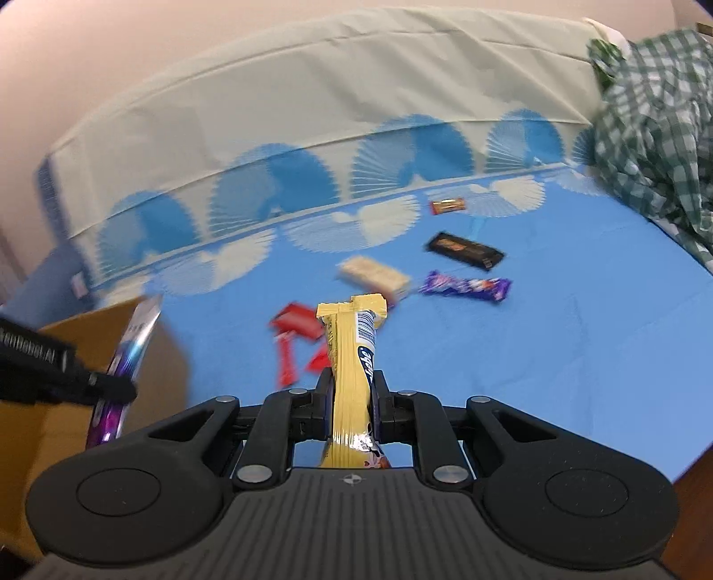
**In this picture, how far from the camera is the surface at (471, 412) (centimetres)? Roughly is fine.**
9 centimetres

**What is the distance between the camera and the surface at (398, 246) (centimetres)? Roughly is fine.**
56 centimetres

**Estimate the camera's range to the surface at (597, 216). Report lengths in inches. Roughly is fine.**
20 inches

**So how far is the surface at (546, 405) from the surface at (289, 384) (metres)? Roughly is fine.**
0.28 metres

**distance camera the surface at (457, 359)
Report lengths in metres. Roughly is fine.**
0.36 metres

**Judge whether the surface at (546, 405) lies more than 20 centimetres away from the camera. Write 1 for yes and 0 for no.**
1

